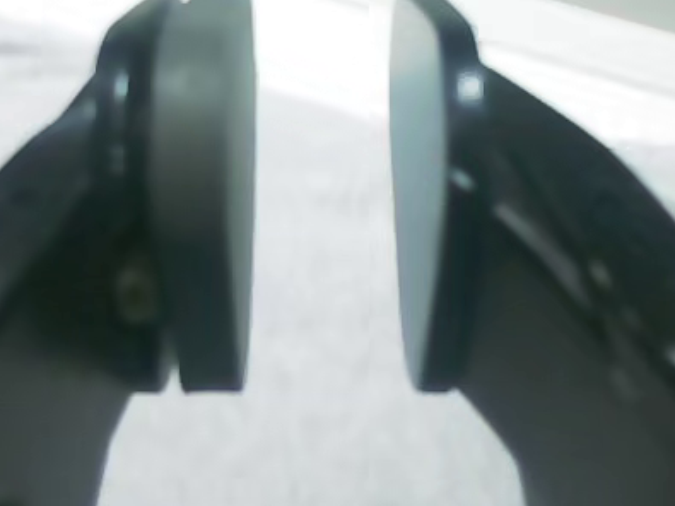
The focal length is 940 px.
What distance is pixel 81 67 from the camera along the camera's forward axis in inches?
18.25

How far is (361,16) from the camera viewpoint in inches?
20.27

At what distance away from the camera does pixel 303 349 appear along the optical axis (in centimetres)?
37.9

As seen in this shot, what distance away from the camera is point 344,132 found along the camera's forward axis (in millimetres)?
454

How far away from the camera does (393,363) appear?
1.243 ft

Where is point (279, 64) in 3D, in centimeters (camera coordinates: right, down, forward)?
(-3.0, -9.9, 48.1)

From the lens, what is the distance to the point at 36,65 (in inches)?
18.21

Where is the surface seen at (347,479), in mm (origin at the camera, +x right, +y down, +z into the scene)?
(4, 78, 349)

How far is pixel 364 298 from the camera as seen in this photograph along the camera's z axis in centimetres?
39.7

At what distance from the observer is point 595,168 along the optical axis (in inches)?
3.31

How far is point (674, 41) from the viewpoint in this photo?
0.521m

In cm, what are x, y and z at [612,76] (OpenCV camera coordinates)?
(15.1, -9.7, 50.1)

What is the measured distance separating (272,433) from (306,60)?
8.27 inches
